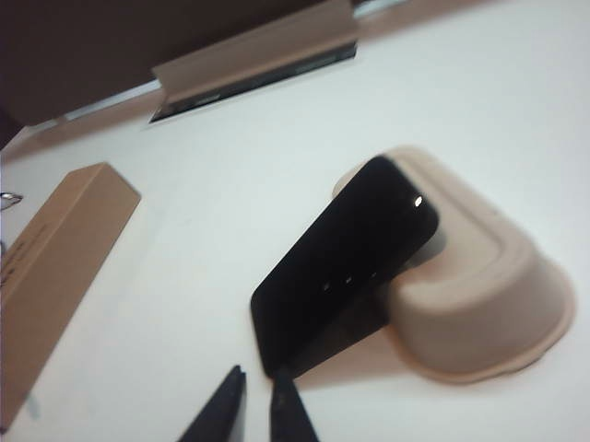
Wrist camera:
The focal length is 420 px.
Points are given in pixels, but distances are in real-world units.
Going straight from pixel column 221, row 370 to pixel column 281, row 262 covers 92 mm.
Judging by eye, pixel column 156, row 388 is 331 mm from the camera.
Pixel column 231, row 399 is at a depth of 84 mm.
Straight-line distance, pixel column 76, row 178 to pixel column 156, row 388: 303 mm.
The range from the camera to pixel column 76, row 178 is 512 mm.
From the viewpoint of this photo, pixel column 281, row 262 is 328 mm away.
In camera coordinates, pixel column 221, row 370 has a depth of 316 mm.
